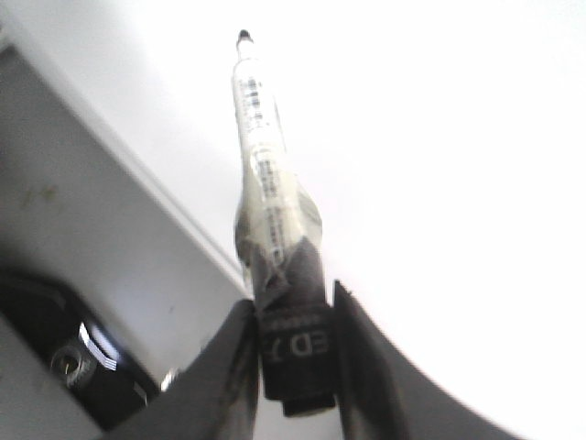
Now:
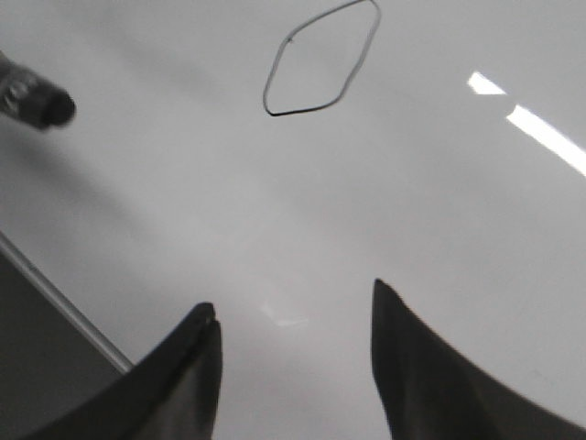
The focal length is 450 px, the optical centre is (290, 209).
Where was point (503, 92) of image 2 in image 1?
out of view
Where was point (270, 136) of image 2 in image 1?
out of view
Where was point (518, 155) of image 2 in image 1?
out of view
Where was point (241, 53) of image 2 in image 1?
out of view
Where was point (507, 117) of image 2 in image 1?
out of view
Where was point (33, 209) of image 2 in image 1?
[88, 55]
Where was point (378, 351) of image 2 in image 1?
on the gripper
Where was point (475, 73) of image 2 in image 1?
out of view
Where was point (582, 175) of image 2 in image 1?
out of view
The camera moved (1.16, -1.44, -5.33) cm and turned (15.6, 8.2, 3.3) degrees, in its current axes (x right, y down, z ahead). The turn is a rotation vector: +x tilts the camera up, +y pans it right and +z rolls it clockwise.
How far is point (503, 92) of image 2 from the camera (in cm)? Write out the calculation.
Match in image 1: out of view, so can't triangulate
Depth by eye ≈ 26.9 cm
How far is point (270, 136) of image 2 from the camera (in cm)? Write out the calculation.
Match in image 1: out of view, so can't triangulate
Depth by eye ≈ 33.2 cm
